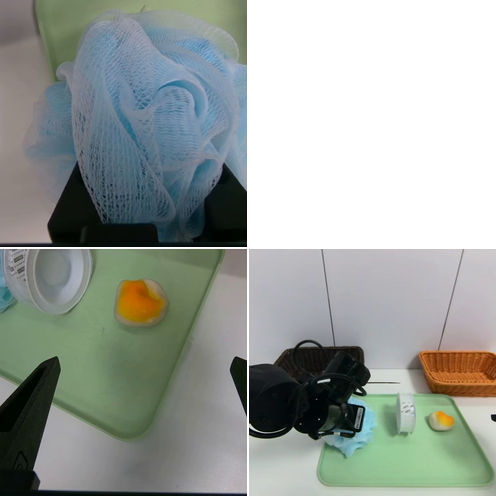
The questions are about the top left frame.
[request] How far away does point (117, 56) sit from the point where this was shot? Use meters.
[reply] Looks like 0.112 meters.
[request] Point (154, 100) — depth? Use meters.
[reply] Roughly 0.107 meters.
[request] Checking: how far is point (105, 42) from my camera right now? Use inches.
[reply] The depth is 4.5 inches.
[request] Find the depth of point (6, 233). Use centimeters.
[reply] The camera is 18.4 centimeters from point (6, 233).
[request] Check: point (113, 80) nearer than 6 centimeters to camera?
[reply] No.
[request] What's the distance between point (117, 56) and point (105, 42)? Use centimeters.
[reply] Just about 1.0 centimeters.
